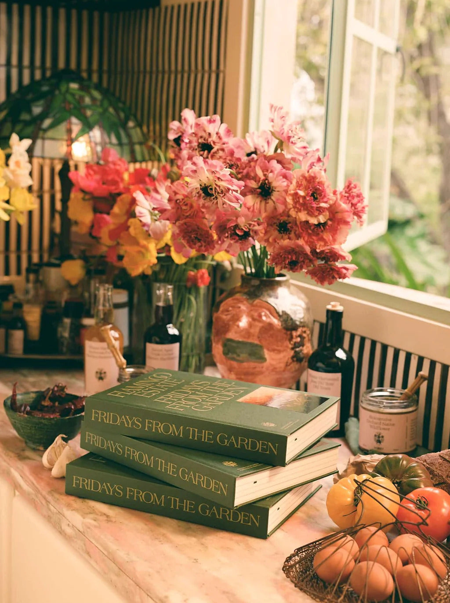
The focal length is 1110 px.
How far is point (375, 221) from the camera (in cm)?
220.3
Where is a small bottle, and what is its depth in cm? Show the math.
Pixel: (332, 367)
Endpoints: (331, 301), (337, 436)
Size in pixels = sqrt((337 - 331)**2 + (436 - 301)**2) = 135 px
Actual size ~ 21.3 cm
Distance = focal length * actual size / size in pixels = 1110 * 21.3 / 135 = 175.1 cm
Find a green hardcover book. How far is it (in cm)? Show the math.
Pixel: (178, 500)
Endpoints: (66, 478), (290, 516)
Size in pixels = sqrt((290 - 66)**2 + (516 - 478)**2) = 227 px
Actual size ~ 29.4 cm
Distance = focal length * actual size / size in pixels = 1110 * 29.4 / 227 = 143.8 cm
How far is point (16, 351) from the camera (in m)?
2.014
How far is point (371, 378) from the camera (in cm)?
184.7
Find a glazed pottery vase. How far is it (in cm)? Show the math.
Pixel: (263, 331)
Endpoints: (260, 383), (264, 279)
Size in pixels = sqrt((264 - 260)**2 + (383 - 279)**2) = 104 px
Actual size ~ 16.8 cm
Distance = focal length * actual size / size in pixels = 1110 * 16.8 / 104 = 179.3 cm
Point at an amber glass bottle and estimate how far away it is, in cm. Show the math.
Pixel: (99, 346)
Endpoints: (95, 393), (105, 284)
Size in pixels = sqrt((105 - 95)**2 + (393 - 284)**2) = 109 px
Actual size ~ 17.9 cm
Distance = focal length * actual size / size in pixels = 1110 * 17.9 / 109 = 182.3 cm
